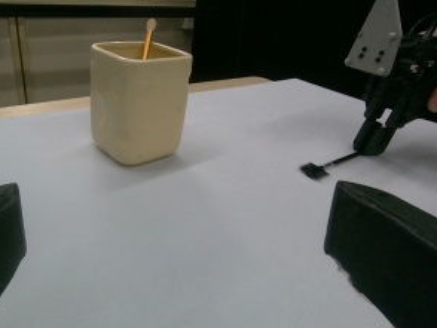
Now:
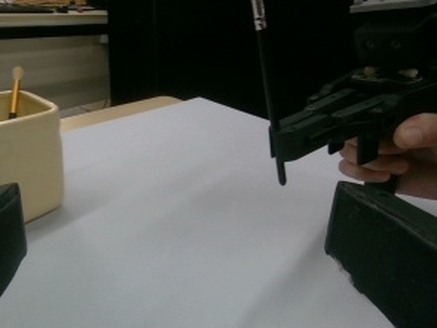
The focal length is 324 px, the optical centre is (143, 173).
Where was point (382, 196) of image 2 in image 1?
on the gripper
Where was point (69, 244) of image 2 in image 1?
[186, 184]
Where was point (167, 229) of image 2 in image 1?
[279, 184]
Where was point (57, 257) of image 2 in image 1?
[177, 192]
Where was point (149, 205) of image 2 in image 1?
[258, 163]
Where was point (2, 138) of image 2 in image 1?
[145, 75]
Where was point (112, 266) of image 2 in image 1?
[230, 206]
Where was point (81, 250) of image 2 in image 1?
[198, 190]
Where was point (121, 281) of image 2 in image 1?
[240, 219]
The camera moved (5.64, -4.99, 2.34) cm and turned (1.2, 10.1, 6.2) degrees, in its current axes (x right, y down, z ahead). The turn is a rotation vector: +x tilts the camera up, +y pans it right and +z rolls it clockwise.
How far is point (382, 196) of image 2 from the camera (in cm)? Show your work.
Match in image 1: it moves with the camera, so can't triangulate
Depth by eye ≈ 7.2 cm
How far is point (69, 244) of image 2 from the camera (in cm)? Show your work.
Match in image 1: (186, 184)
Lens distortion: small
Without the rotation = (186, 184) rotated by (-1.2, -10.1, -6.2) degrees = (130, 189)
Disparity in x = 130 − 69 = 61 px
Pixels from centre = 130 − 143 = -13 px
Depth = (focal length × move right − pixels from centre × move ahead) / disparity = (324 × 5.64 − (-13) × 2.34) / 61 = (1827.36 − (-30.42)) / 61 = 1857.78 / 61 = 30.5 cm
